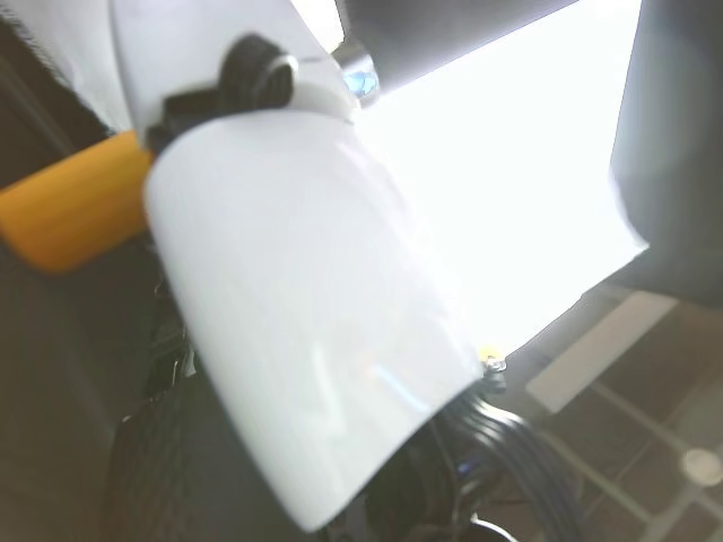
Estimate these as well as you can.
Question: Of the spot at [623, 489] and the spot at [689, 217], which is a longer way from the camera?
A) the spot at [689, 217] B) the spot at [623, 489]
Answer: B

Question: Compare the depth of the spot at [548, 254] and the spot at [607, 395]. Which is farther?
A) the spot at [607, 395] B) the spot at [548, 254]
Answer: A

